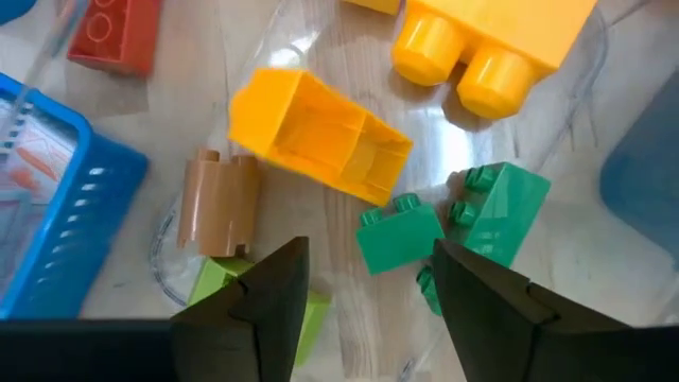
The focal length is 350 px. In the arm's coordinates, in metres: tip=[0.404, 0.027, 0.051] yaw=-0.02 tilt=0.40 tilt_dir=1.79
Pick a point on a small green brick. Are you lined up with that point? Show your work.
Small green brick: pixel (397, 237)
Spot straight below the gripper: (373, 243)
Error right in the image ≈ 0.010 m
Error up in the image ≈ 0.002 m
Image right, in the arm's axes = (cos(yaw), sin(yaw)) = (cos(-0.02), sin(-0.02)) = (1.000, -0.020)
Image up, in the arm's axes = (-sin(yaw), cos(yaw)) = (0.020, 1.000)
Move = error right × image right + error up × image up = 0.010 × (1.000, -0.020) + 0.002 × (0.020, 1.000) = (0.010, 0.002) m
New position = tip + move = (0.404, 0.027) + (0.010, 0.002) = (0.414, 0.029) m
Distance to move = √(0.010² + 0.002²) = 0.010 m
Lined up (within 0.02 m)? 0.010 < 0.02, so yes
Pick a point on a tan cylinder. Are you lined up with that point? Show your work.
Tan cylinder: pixel (220, 196)
Spot straight below the gripper: (373, 243)
Error right in the image ≈ -0.065 m
Error up in the image ≈ 0.018 m
Image right, in the arm's axes = (cos(yaw), sin(yaw)) = (cos(-0.02), sin(-0.02)) = (1.000, -0.020)
Image up, in the arm's axes = (-sin(yaw), cos(yaw)) = (0.020, 1.000)
Move = error right × image right + error up × image up = -0.065 × (1.000, -0.020) + 0.018 × (0.020, 1.000) = (-0.065, 0.019) m
New position = tip + move = (0.404, 0.027) + (-0.065, 0.019) = (0.339, 0.046) m
Distance to move = √((-0.065)² + 0.019²) = 0.068 m
Lined up (within 0.02 m)? 0.068 ≥ 0.02, so no
